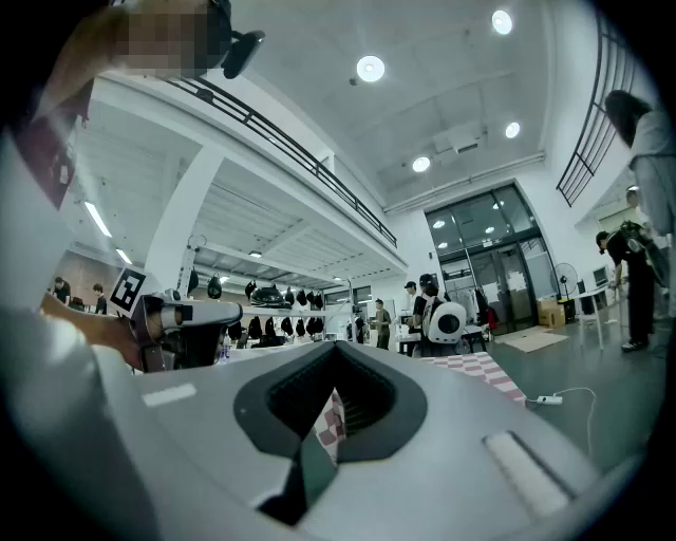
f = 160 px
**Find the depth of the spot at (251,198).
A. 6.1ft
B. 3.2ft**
A.

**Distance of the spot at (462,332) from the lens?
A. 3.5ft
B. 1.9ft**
A.

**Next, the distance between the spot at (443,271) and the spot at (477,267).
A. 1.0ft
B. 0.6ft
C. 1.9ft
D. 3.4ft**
D.

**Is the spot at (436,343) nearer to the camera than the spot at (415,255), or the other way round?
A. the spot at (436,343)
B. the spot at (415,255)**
A.

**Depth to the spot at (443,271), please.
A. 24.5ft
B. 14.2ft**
B.

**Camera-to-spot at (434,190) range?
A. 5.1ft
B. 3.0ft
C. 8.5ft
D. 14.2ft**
D.

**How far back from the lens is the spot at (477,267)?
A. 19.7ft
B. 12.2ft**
B.

